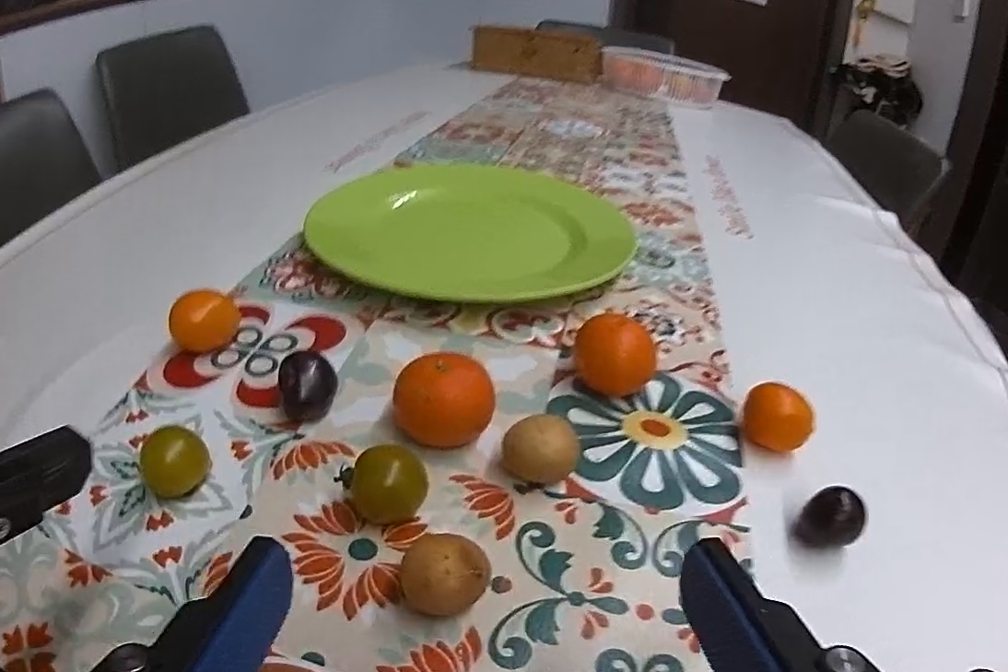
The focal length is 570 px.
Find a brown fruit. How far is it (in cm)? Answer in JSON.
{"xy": [444, 571], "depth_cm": 16.0}
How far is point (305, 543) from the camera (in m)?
0.189
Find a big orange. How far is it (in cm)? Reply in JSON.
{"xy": [444, 399], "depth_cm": 21.3}
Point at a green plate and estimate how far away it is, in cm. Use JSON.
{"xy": [470, 230], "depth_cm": 38.3}
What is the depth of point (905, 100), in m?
1.484
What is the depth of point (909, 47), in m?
1.503
